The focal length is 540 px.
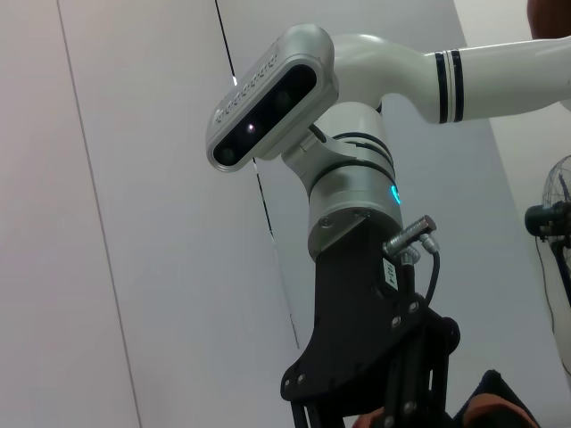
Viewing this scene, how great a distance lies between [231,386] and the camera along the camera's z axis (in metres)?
0.758

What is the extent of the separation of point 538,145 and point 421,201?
1.882m

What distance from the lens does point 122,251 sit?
0.648 m

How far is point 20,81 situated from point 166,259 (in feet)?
0.888

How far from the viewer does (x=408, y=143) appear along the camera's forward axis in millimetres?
895

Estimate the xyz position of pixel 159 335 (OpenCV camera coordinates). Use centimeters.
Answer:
(-14.6, 14.5, 66.1)

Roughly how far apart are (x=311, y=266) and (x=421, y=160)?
26.0 centimetres

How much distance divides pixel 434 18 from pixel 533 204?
6.104ft

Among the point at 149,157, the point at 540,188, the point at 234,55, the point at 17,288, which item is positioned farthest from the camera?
the point at 540,188

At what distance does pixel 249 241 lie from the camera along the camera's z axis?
918 mm

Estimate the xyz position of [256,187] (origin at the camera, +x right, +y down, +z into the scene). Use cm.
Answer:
(-4.3, -5.3, 100.0)

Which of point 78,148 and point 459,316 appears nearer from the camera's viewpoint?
point 78,148

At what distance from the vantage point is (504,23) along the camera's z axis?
8.372 feet

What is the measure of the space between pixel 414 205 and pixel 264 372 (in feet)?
1.176

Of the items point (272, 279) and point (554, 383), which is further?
point (272, 279)

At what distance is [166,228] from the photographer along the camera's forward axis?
0.732m

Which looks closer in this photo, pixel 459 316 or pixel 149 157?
pixel 149 157

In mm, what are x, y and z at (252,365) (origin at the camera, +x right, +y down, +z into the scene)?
(-41, 224, 818)

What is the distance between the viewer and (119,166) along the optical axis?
2.260ft

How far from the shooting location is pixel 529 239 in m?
2.703

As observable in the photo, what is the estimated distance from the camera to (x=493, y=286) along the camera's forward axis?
0.838 m

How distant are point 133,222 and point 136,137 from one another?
12.7cm

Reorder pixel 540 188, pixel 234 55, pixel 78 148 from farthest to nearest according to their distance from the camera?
pixel 540 188 → pixel 234 55 → pixel 78 148
